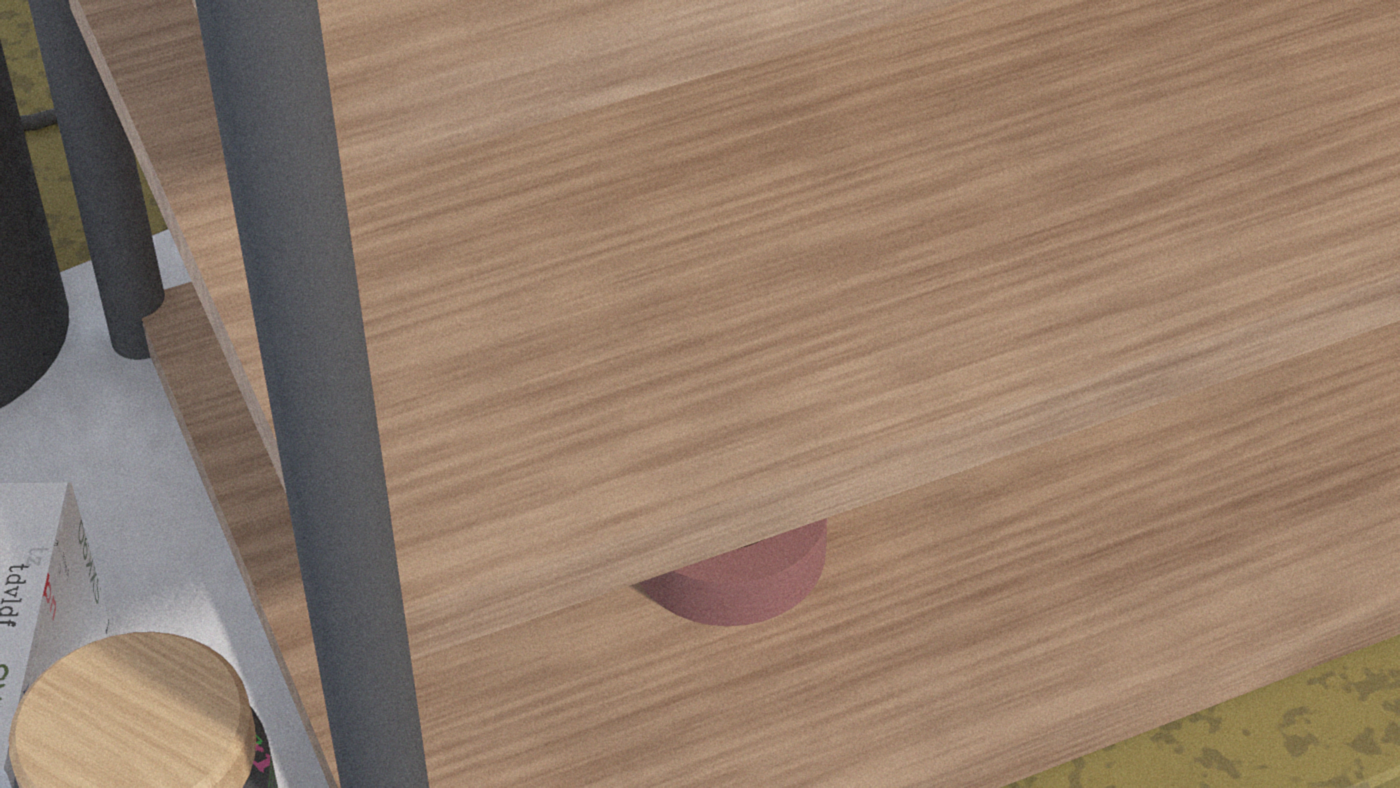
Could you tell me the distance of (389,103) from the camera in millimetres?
456

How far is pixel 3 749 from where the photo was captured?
0.644m

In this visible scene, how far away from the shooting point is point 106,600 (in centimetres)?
75.6

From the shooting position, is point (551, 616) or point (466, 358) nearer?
point (466, 358)

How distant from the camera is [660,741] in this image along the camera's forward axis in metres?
0.698

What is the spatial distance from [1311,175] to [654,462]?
0.189 metres

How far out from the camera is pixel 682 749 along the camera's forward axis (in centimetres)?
69.6

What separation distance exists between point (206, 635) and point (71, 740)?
15.1cm

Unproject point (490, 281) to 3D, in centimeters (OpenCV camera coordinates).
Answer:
(-5.0, -2.7, 62.1)

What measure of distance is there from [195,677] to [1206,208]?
271mm

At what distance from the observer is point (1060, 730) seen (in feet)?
2.300

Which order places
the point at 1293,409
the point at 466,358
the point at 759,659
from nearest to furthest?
1. the point at 466,358
2. the point at 759,659
3. the point at 1293,409

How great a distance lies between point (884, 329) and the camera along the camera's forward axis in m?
0.609

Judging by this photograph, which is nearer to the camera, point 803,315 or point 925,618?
point 803,315

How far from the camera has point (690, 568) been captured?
715 millimetres

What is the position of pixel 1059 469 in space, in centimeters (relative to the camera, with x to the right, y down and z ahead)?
(10.7, 2.2, 76.6)

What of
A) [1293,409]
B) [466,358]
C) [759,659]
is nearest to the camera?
[466,358]

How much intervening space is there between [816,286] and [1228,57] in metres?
0.141

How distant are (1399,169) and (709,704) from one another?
23.1cm

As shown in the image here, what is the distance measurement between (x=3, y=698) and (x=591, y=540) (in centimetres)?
18.4

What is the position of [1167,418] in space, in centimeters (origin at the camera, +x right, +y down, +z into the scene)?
(14.1, 0.7, 78.0)

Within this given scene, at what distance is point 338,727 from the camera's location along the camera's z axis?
0.562 metres
